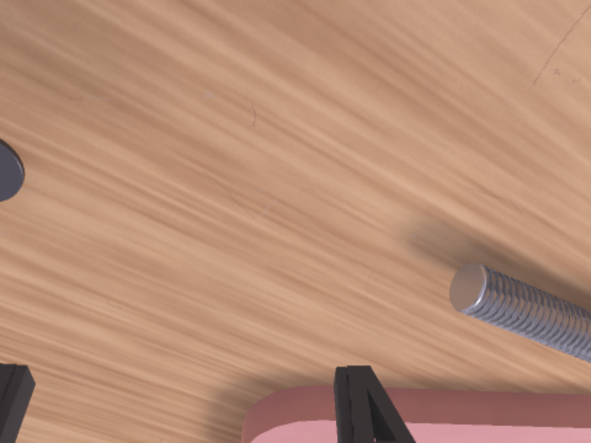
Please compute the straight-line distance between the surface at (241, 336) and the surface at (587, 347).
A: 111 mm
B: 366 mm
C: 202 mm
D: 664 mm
A

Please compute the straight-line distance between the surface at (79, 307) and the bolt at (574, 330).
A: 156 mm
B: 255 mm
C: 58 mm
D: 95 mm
A

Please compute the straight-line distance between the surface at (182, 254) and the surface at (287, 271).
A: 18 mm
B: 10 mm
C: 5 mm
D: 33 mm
D

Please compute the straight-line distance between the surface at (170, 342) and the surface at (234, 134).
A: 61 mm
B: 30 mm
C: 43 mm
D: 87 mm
D

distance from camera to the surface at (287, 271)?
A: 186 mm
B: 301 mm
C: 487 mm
A

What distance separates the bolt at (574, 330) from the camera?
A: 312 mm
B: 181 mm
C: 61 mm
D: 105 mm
B

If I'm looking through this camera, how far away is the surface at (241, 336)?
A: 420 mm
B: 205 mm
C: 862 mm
B

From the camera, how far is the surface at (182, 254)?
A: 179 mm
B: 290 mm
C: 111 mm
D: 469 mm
A

